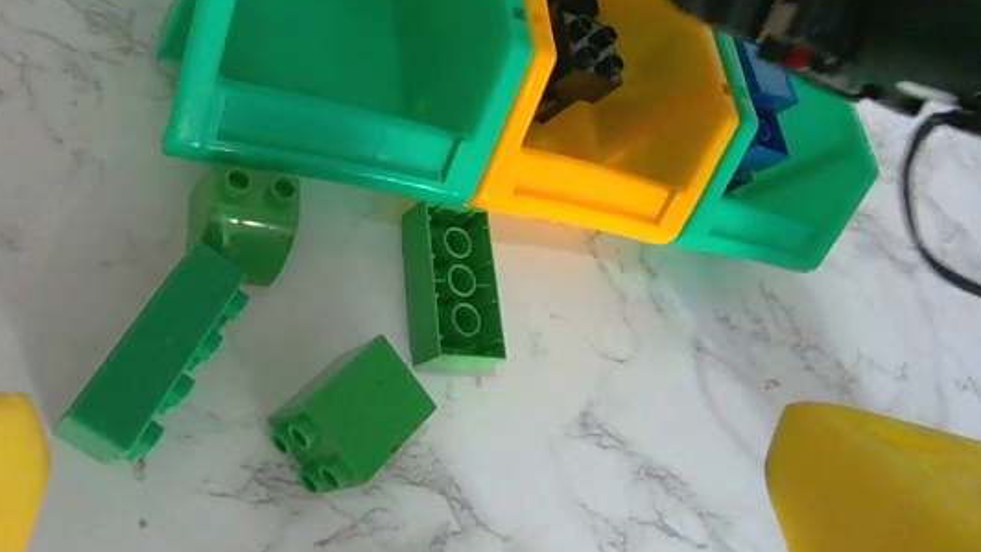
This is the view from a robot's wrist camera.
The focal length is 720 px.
find the forward offset of the orange-yellow bin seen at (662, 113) from the fingertips along the gripper's axis
Report lengths in centimeters. Leave out the unit.
26.7

How far to go forward till I'm level with the green lego seen at (362, 407)? Report lengths in centimeters. Leave out the unit.
10.1

What's the fingertip-to-target distance if the target is the long green brick seen at (452, 296)? Report lengths in centimeters. Leave out the unit.
18.9

Quick one: lateral offset from the jaws to the green lego seen at (362, 407)? Report lengths in centimeters. Leave out the unit. Count left as positive.
1.5

Test item: indicate whether the orange-yellow bin is located left or right of the gripper.
right

